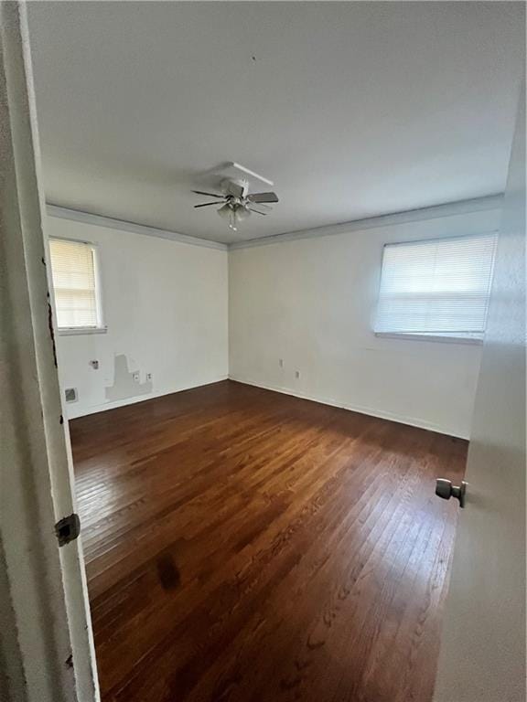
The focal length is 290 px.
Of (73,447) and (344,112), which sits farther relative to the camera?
(73,447)

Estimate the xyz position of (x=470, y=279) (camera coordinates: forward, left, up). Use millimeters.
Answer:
(2943, -2076, 720)

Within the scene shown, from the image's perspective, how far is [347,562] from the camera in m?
1.61

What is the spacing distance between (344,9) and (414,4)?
0.24m

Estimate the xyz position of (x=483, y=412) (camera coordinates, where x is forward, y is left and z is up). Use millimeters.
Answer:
(774, -580, -163)

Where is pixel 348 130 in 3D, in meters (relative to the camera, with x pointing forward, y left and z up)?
(1.74, -0.50, 1.31)

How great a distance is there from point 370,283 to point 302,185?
1596mm

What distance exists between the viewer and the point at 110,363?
3.82 m

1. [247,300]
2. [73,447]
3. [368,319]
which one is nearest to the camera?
[73,447]

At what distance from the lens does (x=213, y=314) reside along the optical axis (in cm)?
502

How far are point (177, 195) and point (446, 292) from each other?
289cm

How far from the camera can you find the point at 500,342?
0.64m

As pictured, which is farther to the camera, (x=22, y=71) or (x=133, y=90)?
(x=133, y=90)

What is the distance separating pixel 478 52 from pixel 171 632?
2.74m

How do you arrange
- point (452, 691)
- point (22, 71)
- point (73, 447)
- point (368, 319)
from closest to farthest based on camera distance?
point (22, 71) → point (452, 691) → point (73, 447) → point (368, 319)

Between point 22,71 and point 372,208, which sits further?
point 372,208

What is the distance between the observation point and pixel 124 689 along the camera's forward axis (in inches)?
42.0

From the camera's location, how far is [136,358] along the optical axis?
13.4 ft

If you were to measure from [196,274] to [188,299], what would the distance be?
16.4 inches

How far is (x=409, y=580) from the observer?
152cm

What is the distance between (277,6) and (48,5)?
0.81 meters

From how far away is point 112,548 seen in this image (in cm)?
168

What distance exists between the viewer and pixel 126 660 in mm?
1153
